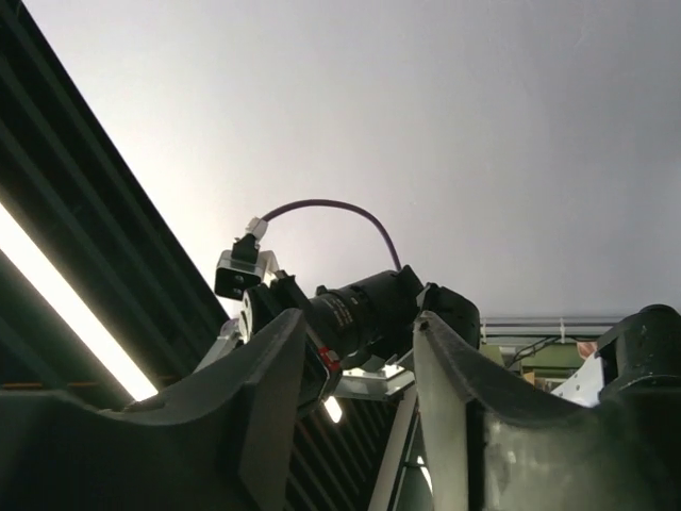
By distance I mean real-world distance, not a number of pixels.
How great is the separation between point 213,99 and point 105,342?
1585 mm

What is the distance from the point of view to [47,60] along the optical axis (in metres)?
2.08

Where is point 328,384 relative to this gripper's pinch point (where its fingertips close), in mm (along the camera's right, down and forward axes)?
(-14, 77, 195)

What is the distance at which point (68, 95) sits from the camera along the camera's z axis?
2172mm

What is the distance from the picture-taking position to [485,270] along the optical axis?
767mm

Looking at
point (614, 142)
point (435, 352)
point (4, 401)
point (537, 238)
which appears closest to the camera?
point (4, 401)

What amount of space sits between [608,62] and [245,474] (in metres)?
0.60

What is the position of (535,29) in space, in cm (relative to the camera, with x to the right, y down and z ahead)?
(22.4, -25.9, 51.5)

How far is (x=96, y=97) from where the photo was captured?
815 mm

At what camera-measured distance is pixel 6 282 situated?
191.7 centimetres

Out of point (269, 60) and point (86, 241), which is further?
point (86, 241)

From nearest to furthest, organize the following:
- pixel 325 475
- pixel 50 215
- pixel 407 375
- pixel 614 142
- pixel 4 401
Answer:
pixel 4 401 < pixel 614 142 < pixel 407 375 < pixel 50 215 < pixel 325 475

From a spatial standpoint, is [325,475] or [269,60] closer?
[269,60]

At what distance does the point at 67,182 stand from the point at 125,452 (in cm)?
248.4

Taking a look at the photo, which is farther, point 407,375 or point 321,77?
point 407,375

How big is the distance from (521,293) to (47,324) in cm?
202.6

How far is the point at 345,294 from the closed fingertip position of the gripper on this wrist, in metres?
0.24

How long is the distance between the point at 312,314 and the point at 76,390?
7.292 feet

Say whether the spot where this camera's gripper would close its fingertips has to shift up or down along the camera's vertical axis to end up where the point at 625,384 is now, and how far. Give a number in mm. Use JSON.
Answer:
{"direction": "down", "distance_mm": 86}

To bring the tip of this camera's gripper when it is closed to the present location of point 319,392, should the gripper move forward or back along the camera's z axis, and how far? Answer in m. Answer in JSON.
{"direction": "forward", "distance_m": 0.191}

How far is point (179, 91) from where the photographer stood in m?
0.74

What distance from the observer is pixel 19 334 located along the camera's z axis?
1.97 meters

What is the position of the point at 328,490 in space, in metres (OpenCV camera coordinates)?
(-0.082, 1.665, 3.236)

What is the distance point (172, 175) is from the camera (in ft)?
2.88

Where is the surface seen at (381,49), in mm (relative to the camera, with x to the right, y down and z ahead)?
(54, -265, 592)

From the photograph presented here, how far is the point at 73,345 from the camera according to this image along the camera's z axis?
2.09 meters

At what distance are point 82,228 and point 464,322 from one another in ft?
7.43
